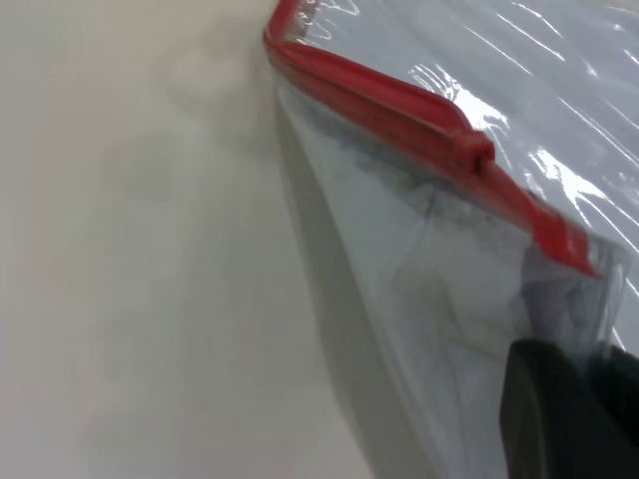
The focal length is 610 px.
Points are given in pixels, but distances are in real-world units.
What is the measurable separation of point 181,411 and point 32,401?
0.187 ft

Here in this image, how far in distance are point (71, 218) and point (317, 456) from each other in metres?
0.15

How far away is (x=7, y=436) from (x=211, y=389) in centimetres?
7.7

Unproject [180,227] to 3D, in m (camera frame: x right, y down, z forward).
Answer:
(-0.064, -0.009, 0.267)

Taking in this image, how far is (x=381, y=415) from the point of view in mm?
236

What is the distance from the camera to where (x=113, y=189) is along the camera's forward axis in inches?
10.73

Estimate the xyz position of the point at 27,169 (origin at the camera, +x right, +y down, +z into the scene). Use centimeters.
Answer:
(-13.4, -3.5, 27.8)

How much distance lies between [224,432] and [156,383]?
33 mm

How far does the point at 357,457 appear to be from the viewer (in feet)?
0.75

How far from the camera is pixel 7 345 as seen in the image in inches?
9.62

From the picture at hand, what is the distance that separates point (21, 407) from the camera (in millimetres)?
236

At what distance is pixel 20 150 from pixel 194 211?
8.7cm

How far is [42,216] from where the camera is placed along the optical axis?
0.27m

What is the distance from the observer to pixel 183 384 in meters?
0.24

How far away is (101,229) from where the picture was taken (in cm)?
26.5

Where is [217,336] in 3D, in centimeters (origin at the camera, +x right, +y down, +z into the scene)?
(-4.4, 3.6, 24.7)

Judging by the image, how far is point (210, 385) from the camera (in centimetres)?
23.9

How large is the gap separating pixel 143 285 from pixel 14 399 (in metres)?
0.06
